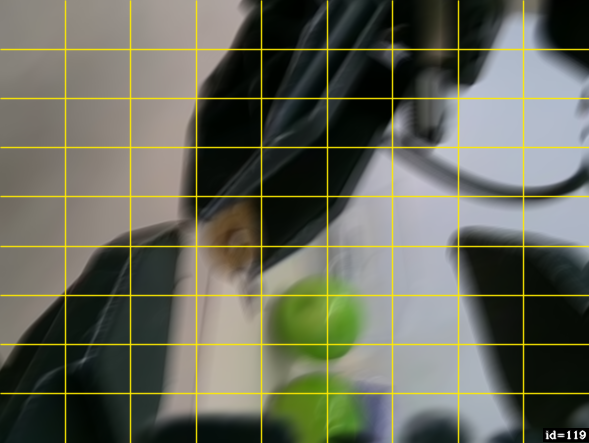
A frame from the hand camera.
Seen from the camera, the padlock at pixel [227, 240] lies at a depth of 10.2cm.
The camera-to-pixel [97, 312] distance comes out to 6.5cm.
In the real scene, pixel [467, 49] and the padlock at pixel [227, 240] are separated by 7.1cm, point to point.
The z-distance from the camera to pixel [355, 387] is 42.9cm.
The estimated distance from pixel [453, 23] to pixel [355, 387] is 36.6cm.
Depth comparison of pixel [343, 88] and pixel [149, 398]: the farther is pixel [343, 88].
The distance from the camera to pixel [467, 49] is 11.7cm.
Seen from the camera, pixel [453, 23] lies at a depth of 11.2cm.
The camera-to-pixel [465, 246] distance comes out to 10.3cm.
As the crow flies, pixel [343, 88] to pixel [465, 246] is 4.0cm.
